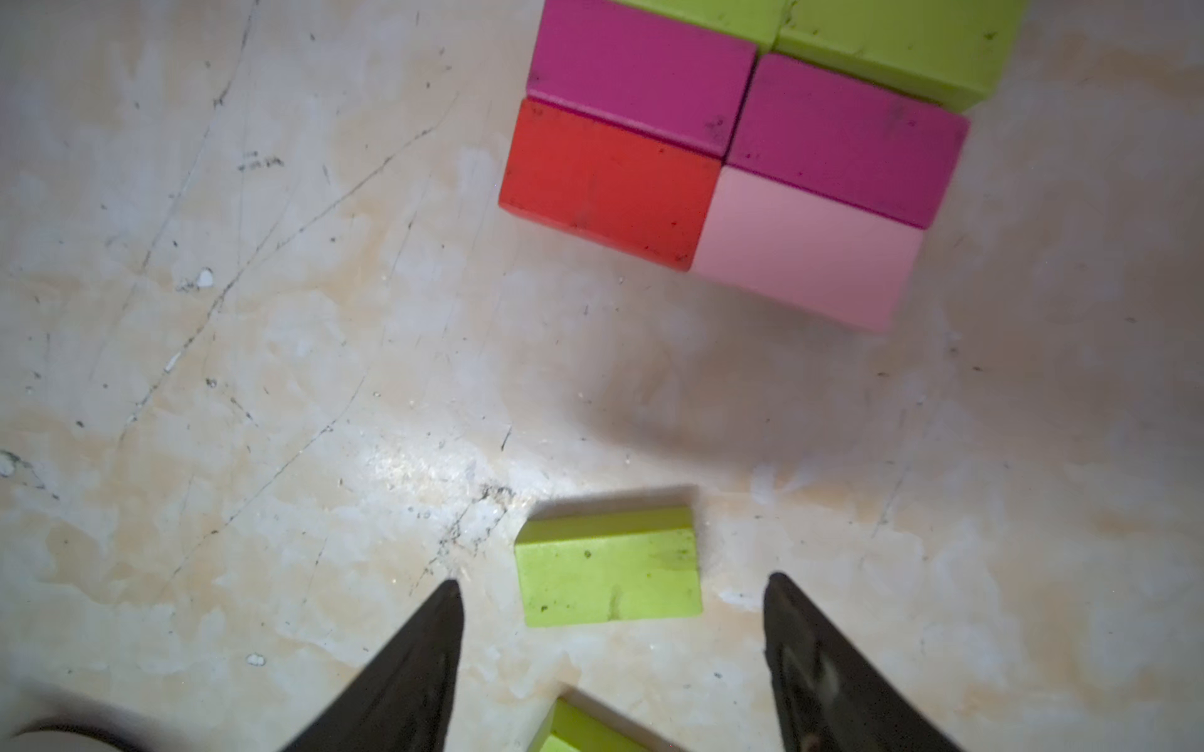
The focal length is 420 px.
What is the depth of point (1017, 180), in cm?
12.9
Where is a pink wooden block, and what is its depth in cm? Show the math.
Position in the image: (787, 244)
Edge pixels: (707, 218), (905, 283)
Size in pixels = √((905 − 707)² + (283 − 218)²) = 208 px
Actual size ≈ 5.9 cm
Depth = focal length × actual size ÷ size in pixels = 420 × 5.9 ÷ 208 = 11.9 cm
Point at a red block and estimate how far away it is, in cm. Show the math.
Position in the image: (604, 183)
Edge pixels: (510, 153), (705, 217)
Size in pixels = √((705 − 510)² + (217 − 153)²) = 205 px
Actual size ≈ 6.0 cm
Depth = focal length × actual size ÷ size in pixels = 420 × 6.0 ÷ 205 = 12.3 cm
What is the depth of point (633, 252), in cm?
12.8
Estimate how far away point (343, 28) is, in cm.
13.7
